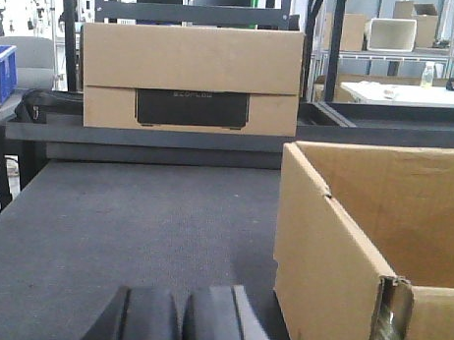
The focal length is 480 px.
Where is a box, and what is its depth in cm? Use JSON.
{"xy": [153, 77], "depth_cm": 99.9}
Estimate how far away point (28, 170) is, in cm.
109.4
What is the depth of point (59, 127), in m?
1.021
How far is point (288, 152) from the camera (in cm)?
52.3
